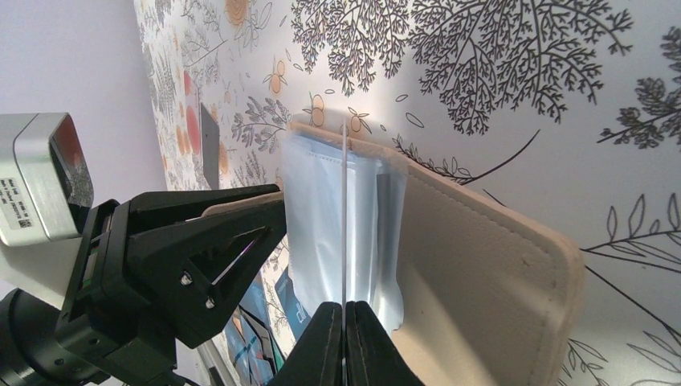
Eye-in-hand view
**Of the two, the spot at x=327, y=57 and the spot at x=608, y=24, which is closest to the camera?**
The spot at x=608, y=24 is in front.

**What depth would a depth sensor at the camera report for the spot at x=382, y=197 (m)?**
Around 0.128m.

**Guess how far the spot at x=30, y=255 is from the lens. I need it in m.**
I'd estimate 0.144m.

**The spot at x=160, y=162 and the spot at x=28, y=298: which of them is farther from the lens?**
The spot at x=160, y=162 is the more distant one.

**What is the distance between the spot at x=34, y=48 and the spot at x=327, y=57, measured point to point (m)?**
Around 0.629m, point to point.

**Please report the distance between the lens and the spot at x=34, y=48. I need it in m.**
That's 0.531m.

